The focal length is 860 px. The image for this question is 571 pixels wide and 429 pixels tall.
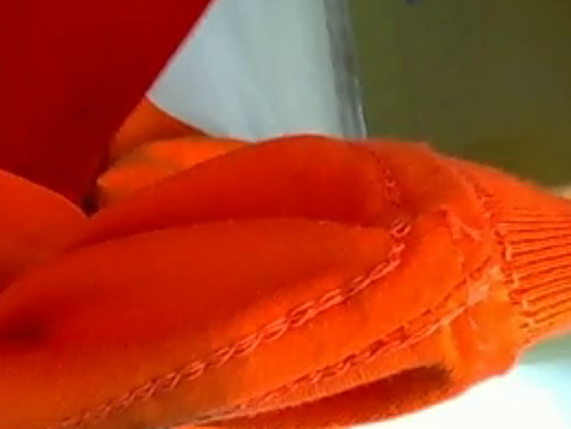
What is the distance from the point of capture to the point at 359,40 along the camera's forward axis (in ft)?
1.436

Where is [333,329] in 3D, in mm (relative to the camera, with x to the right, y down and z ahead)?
(5, 13, 98)

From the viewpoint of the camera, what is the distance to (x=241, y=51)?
0.431m

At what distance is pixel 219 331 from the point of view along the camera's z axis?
0.098m

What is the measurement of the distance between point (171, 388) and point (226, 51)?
34.2 cm

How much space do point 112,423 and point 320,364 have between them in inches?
1.08

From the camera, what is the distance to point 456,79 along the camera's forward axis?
1.240 feet

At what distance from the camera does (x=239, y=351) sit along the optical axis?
9.7 cm

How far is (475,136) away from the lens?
0.366 m

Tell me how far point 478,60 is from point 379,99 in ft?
0.216

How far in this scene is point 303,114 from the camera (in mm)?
442

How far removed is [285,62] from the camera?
1.461 feet

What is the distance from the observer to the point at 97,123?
0.245 metres

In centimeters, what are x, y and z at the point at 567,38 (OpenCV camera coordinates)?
(9.7, -6.1, 32.8)

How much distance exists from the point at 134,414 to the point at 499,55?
28.7cm

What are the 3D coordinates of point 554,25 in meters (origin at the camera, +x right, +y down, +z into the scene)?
(0.094, -0.066, 0.334)
